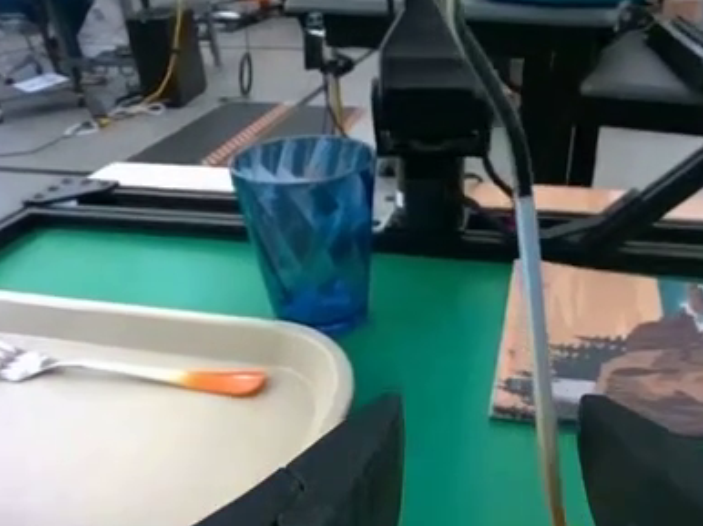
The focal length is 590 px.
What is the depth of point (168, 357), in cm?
37.4
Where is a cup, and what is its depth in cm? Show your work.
Pixel: (323, 270)
Opposite edges: (250, 234), (370, 234)
Size in the image = 370 - 250 = 120 px
Actual size ≈ 7.4 cm
Distance from the camera = focal length × actual size / size in the image = 590 × 7.4 / 120 = 36.4 cm
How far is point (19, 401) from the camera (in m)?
0.340
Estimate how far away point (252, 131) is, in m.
3.563
